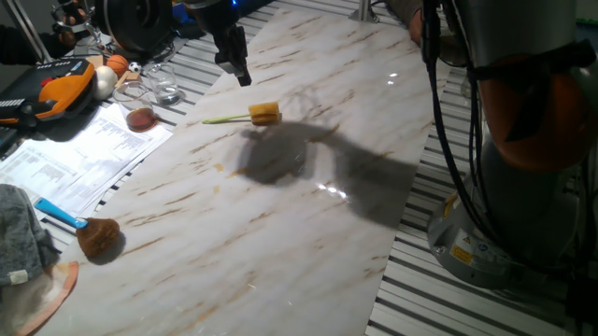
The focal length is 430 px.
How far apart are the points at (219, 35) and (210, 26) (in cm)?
1.9
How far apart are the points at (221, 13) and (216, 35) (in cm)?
4.0
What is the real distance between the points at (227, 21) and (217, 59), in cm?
6.5
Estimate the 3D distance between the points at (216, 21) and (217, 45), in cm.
4.3
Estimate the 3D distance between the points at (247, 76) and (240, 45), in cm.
5.9
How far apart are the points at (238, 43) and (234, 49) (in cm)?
2.6
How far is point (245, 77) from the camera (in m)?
0.824
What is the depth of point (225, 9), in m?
0.721
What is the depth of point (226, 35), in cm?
75.3
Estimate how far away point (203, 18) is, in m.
0.724
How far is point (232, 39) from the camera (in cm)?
76.4
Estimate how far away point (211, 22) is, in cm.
72.6
